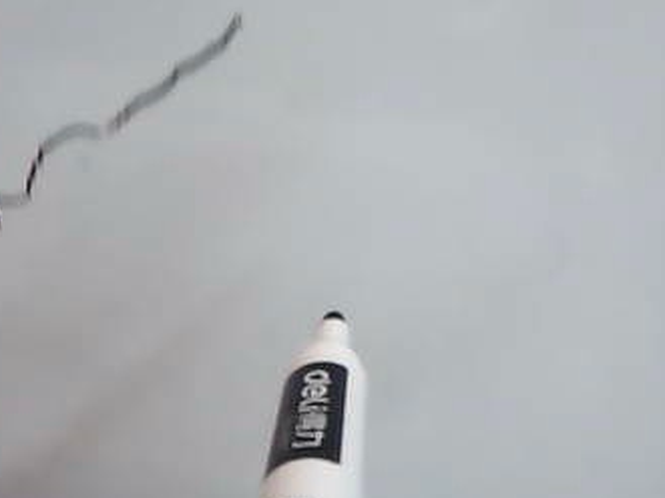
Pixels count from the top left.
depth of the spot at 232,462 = 376 millimetres
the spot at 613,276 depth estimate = 305 millimetres
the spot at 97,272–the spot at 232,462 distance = 95 millimetres
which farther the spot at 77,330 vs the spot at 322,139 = the spot at 77,330
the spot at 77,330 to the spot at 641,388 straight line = 217 millimetres
